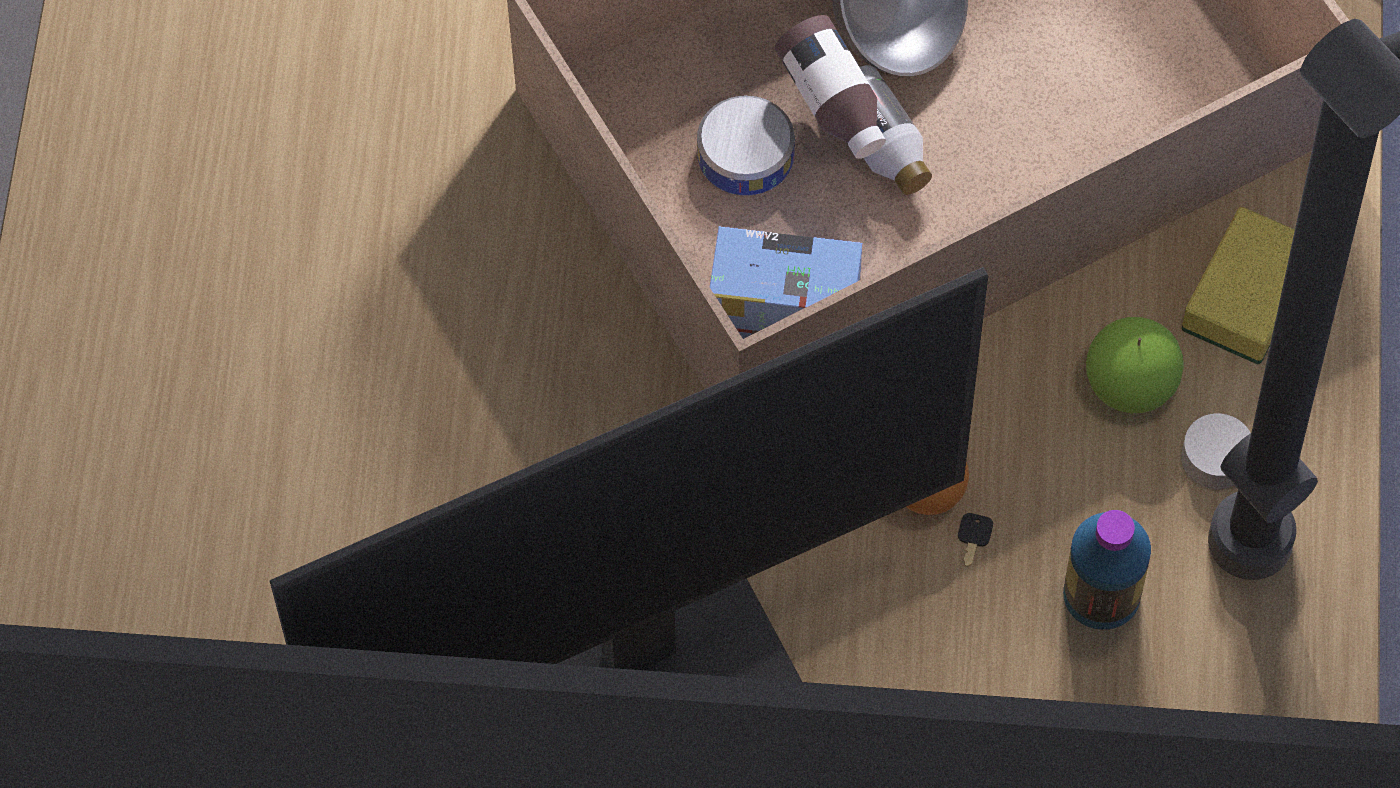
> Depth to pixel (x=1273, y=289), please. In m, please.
3.34 metres
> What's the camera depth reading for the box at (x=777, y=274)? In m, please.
3.31 metres
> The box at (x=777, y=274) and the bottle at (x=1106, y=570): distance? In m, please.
0.39 metres
